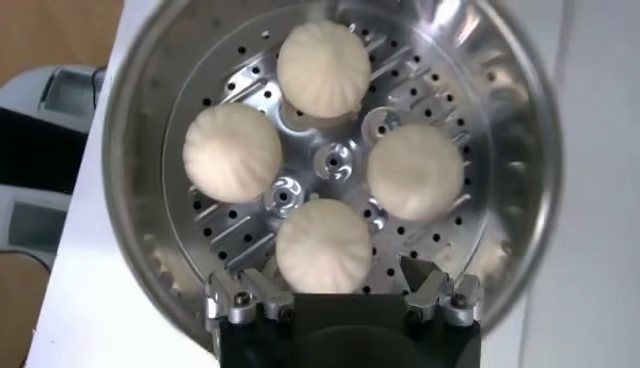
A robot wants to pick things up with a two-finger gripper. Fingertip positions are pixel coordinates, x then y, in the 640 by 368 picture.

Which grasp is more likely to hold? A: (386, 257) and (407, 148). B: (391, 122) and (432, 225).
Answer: B

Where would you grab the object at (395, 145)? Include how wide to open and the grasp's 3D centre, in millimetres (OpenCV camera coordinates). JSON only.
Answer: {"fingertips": [[393, 121], [429, 226]], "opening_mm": 90, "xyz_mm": [72, -9, 266]}

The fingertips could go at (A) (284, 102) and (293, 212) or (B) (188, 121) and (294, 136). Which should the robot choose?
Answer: B

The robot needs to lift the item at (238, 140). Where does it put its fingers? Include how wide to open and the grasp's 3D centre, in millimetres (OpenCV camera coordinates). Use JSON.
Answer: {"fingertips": [[204, 202], [269, 108]], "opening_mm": 90, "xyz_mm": [-68, -24, 258]}

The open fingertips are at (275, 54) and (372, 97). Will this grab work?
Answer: Yes

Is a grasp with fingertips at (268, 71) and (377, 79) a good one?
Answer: Yes

